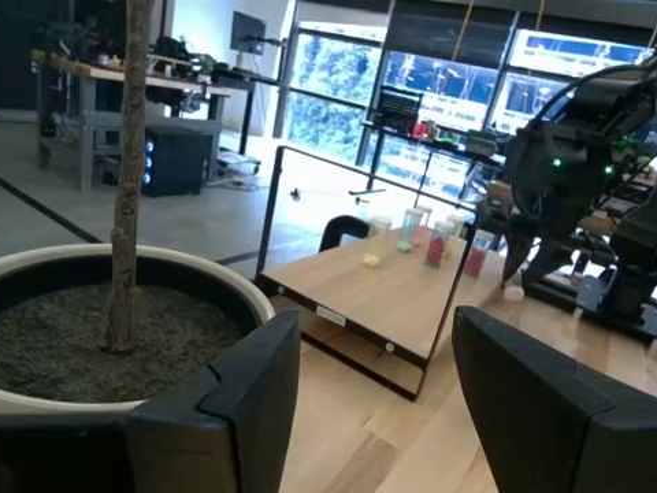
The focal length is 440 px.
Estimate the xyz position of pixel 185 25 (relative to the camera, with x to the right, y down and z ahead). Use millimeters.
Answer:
(-1190, -1838, 3697)

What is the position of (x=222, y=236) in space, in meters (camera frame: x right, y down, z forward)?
(-0.655, -0.063, 2.751)

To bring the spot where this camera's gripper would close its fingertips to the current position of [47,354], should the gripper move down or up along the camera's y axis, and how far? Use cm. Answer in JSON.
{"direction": "down", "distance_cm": 2.2}

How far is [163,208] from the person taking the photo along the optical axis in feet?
9.799

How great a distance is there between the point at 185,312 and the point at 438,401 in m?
0.266

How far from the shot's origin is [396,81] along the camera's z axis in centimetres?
426.0

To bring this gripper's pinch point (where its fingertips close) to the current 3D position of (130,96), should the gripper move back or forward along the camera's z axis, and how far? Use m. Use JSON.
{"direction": "forward", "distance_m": 0.051}

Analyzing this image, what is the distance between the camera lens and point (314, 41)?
4507 millimetres

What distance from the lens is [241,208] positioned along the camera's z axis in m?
3.328

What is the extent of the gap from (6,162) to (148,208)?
1.296m

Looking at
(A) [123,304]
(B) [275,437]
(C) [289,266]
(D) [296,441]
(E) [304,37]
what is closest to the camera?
(B) [275,437]

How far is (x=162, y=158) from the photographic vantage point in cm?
318.0

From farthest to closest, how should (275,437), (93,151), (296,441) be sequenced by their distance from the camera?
(93,151)
(296,441)
(275,437)

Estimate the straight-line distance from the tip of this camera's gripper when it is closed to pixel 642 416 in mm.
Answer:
61

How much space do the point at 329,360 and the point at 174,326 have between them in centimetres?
23.5

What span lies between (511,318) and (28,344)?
0.597m

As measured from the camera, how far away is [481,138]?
11.569 feet

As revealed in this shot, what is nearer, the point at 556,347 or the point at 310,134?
the point at 556,347

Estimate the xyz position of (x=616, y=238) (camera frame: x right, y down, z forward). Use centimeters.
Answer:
(41.9, -1.1, 63.4)

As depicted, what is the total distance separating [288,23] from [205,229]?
9.064 feet

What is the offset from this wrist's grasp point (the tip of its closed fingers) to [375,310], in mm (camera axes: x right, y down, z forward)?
(35, 43, 332)

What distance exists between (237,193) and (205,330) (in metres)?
3.576

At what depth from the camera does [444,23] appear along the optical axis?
4025mm

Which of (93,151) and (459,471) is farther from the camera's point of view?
(93,151)

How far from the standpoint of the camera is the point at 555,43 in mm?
3756

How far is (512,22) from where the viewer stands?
3.816 metres

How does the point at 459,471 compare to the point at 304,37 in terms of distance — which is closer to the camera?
the point at 459,471
